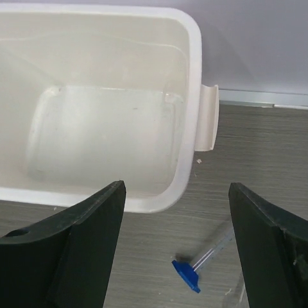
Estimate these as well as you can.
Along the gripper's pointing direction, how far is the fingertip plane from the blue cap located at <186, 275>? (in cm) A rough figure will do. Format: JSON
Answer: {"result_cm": 2}
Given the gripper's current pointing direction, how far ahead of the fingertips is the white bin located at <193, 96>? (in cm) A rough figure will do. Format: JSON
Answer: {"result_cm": 14}
